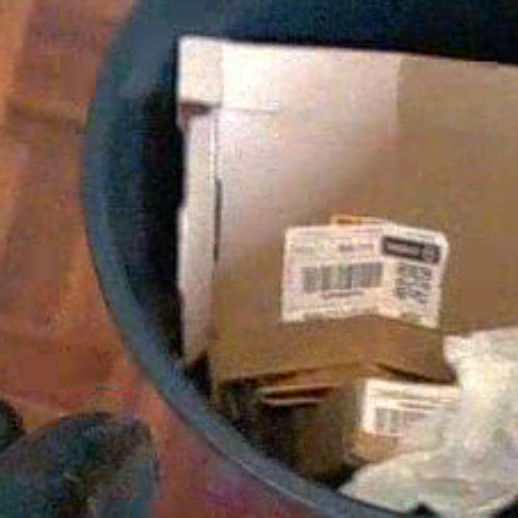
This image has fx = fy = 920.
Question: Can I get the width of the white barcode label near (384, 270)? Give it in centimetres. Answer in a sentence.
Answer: For the white barcode label near (384, 270), the width is 4.2 cm.

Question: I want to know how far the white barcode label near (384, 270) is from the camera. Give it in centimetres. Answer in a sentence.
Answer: The camera is separated from the white barcode label near (384, 270) by 43.1 cm.

